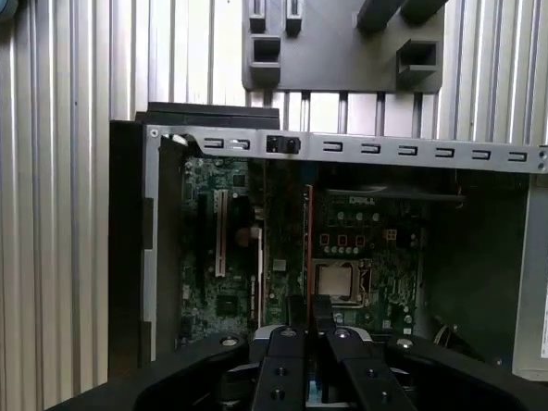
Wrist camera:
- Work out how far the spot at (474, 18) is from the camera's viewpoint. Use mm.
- Around 374 millimeters
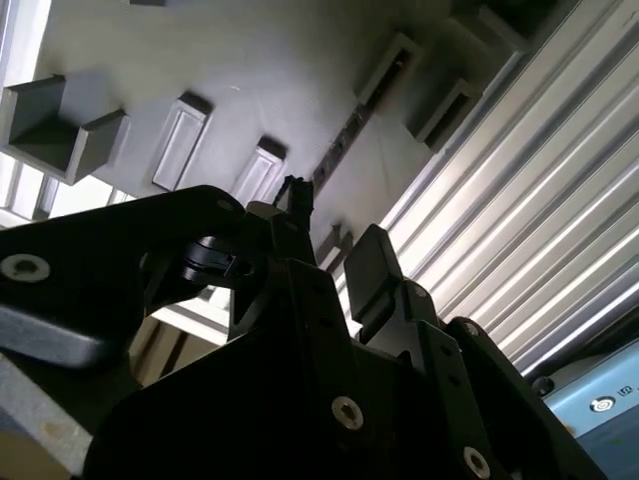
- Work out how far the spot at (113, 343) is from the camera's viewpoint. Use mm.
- Around 64 millimeters
